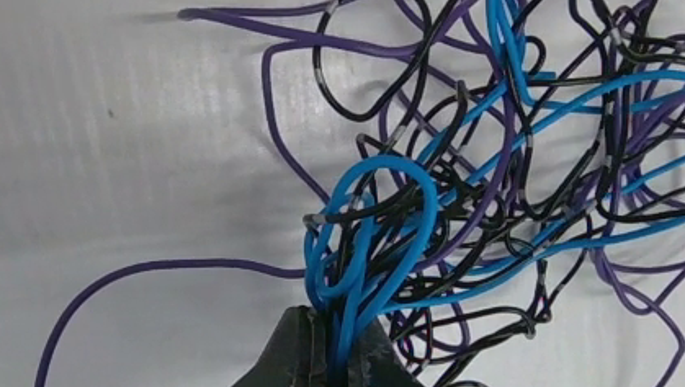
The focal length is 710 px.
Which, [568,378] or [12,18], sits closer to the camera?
[12,18]

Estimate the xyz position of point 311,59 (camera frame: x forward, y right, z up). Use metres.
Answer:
(0.172, -0.008, 0.032)

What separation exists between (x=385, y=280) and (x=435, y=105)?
6.3 centimetres

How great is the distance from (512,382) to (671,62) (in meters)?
0.099

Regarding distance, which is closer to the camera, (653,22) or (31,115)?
(31,115)

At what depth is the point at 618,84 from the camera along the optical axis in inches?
7.04

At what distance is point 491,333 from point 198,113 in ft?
0.327

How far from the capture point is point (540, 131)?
0.191m

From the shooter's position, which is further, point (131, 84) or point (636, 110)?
point (636, 110)

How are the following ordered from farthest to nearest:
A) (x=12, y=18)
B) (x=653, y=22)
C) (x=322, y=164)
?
(x=653, y=22) → (x=322, y=164) → (x=12, y=18)

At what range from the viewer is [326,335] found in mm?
122

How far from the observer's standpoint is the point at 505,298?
0.647ft

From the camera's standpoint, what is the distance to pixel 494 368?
20.1cm

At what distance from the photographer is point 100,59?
0.158 m

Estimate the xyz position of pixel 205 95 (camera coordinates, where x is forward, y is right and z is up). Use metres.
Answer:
(0.166, -0.032, 0.022)

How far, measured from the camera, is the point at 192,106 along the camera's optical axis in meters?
0.166

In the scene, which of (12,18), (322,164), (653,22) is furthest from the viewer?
(653,22)

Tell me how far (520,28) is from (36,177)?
123 millimetres

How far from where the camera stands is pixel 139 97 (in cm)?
16.2

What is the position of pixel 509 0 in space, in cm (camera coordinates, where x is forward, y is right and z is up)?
(18.0, 4.1, 4.8)

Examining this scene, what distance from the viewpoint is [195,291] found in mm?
173

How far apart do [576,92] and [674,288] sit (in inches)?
2.86
